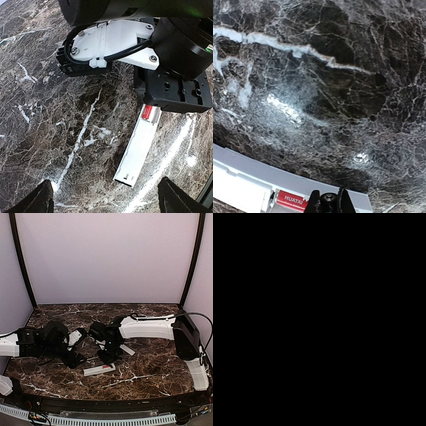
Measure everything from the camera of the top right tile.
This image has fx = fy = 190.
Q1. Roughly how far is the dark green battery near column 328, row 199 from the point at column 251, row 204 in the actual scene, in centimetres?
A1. 5.0 centimetres

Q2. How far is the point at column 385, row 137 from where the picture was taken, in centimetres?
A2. 10.1 centimetres

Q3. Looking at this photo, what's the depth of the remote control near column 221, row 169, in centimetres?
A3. 10.0 centimetres

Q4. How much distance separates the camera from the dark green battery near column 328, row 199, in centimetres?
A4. 8.7 centimetres

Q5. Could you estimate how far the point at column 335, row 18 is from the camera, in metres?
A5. 0.083 metres

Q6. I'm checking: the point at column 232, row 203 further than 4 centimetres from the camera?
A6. yes

